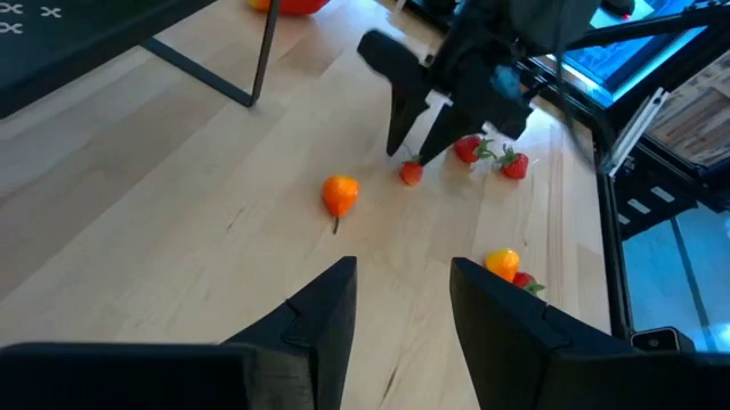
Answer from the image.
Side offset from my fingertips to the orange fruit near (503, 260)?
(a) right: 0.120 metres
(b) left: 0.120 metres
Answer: (a) right: 0.120 metres
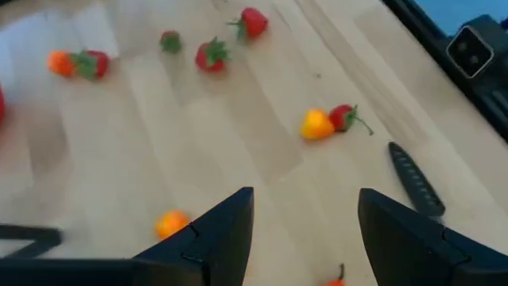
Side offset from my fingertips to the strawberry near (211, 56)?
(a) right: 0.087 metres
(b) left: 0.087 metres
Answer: (b) left: 0.087 metres
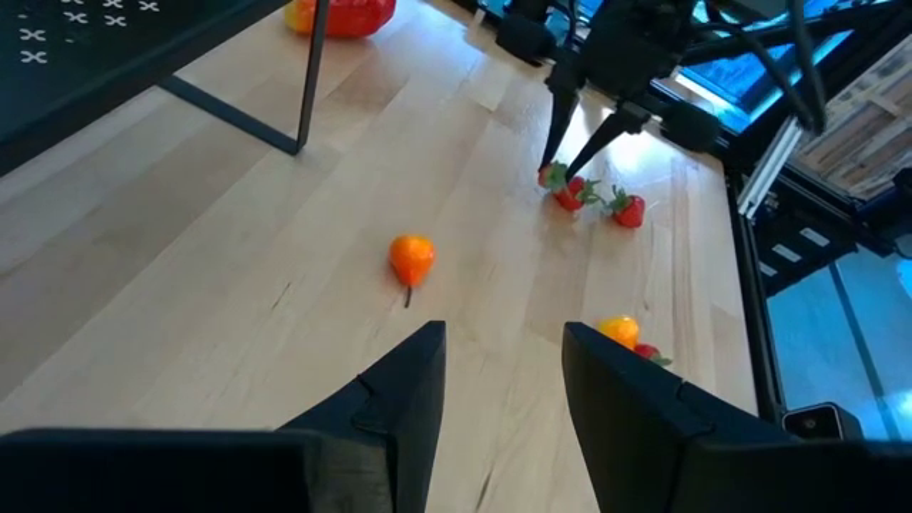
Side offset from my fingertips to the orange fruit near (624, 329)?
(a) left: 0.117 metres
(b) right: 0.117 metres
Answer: (b) right: 0.117 metres
